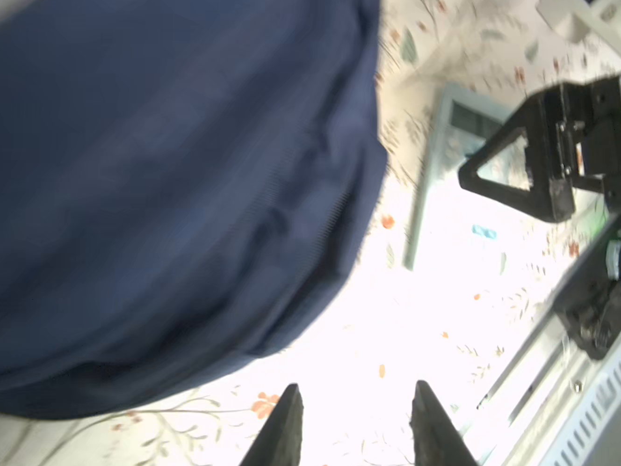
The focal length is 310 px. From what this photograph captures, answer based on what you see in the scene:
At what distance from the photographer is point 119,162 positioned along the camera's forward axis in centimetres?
10.9

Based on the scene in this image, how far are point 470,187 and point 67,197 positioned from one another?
0.214 m

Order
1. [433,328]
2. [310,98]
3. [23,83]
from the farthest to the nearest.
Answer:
1. [433,328]
2. [310,98]
3. [23,83]

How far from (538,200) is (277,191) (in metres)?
0.144

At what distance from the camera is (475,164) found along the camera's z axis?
0.664 ft

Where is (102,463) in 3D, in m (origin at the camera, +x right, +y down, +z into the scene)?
(-0.122, 0.128, 0.214)

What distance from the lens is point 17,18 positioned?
11.0 centimetres

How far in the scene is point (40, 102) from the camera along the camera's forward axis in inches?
4.19

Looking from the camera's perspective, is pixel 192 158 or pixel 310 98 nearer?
pixel 192 158

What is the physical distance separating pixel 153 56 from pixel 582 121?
0.656 feet

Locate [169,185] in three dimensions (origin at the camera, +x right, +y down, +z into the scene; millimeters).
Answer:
(-47, -15, 116)

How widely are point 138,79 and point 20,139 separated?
0.036 m

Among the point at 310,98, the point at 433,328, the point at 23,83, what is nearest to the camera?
the point at 23,83

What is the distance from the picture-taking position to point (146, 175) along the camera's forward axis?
0.113 meters

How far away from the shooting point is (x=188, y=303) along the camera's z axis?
0.140 metres

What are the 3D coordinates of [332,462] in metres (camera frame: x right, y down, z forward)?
(0.017, 0.154, 0.233)

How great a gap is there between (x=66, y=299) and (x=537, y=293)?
333 millimetres

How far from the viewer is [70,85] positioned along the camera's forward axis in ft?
0.355

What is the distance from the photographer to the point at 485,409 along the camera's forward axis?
0.256m

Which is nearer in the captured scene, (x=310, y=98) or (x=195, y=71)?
(x=195, y=71)

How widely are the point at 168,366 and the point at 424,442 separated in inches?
4.46

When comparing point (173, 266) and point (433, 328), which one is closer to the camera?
point (173, 266)

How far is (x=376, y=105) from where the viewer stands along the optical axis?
186 mm
